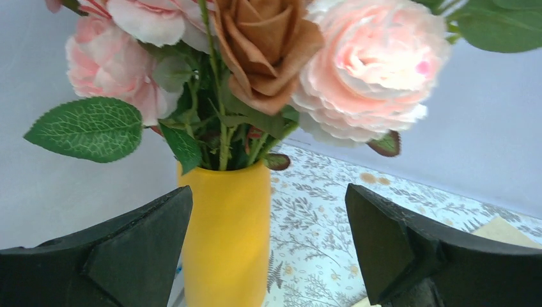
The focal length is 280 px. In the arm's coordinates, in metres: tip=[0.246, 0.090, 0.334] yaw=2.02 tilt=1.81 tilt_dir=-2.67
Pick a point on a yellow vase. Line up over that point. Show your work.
Yellow vase: at (224, 254)
Going straight down, the gripper lands at: (268, 191)
Offset right in the image ≈ -0.032 m
Offset up in the image ≈ 0.055 m, after correcting for the viewing angle (in raw pixels, the point is below the landing spot)
Image right, in the arm's axes = (cos(yaw), sin(yaw)) = (cos(2.02), sin(2.02)) = (-0.434, 0.901)
Image up, in the arm's axes = (-sin(yaw), cos(yaw)) = (-0.901, -0.434)
Move = offset right × image right + offset up × image up = -0.032 × (-0.434, 0.901) + 0.055 × (-0.901, -0.434) = (-0.036, -0.053) m
Goal = tip + move = (0.246, 0.090) + (-0.036, -0.053) = (0.210, 0.037) m
Length of the move = √((-0.036)² + (-0.053)²) = 0.064 m
Lined up to begin with (within 0.02 m)? 0.064 ≥ 0.02, so no
